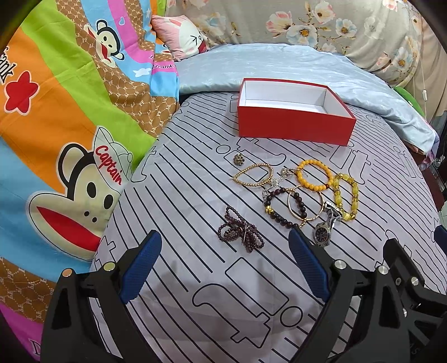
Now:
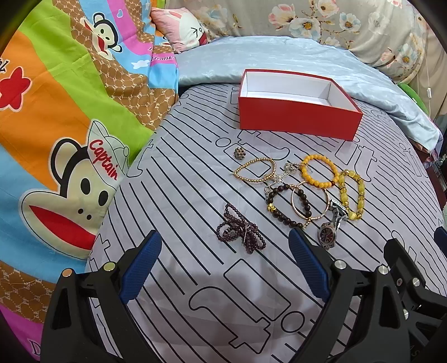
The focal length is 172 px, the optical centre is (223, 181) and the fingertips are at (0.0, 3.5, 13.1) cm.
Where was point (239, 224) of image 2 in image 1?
[238, 225]
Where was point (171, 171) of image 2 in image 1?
[174, 176]
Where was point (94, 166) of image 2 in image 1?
[100, 170]
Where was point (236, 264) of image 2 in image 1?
[236, 262]
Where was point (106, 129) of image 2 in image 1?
[111, 135]
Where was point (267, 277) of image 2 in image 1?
[266, 274]
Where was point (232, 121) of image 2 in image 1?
[232, 129]
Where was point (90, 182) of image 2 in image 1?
[96, 186]
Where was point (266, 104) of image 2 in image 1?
[264, 112]
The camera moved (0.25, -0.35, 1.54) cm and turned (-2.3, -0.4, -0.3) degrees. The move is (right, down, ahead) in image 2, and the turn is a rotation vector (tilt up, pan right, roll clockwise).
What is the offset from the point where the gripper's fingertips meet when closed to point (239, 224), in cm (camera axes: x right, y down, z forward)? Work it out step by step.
In image 1: (238, 225)
Lens distortion: small
Corrected for the turn = (238, 225) rotated by (2.3, 0.4, 0.3) degrees = (239, 218)
Parallax in y = 218 - 224 = -6 px, too small to triangulate
Depth ~ 19.8 cm
Right of the camera = (x - centre x) * depth / focal length = (239 - 223) * 19.8 / 172 = 1.8 cm
Down from the camera = (y - centre y) * depth / focal length = (224 - 181) * 19.8 / 172 = 5.0 cm
From the fingertips = (right, down, depth) - fingertips = (1.8, 5.0, 19.8) - (0.0, 3.5, 13.1) = (1.8, 1.5, 6.7) cm
Between the fingers? no
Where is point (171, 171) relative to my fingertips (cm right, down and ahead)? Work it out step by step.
In image 1: (174, 176)
Lens distortion: small
Corrected for the turn = (174, 176) rotated by (2.3, 0.4, 0.3) degrees = (175, 169)
Parallax in x = 175 - 171 = 4 px, too small to triangulate
Depth ~ 25.6 cm
Right of the camera ~ -8.0 cm
Down from the camera ~ -1.6 cm
From the fingertips = (right, down, depth) - fingertips = (-8.0, -1.6, 25.6) - (0.0, 3.5, 13.1) = (-8.0, -5.1, 12.5) cm
Between the fingers? no
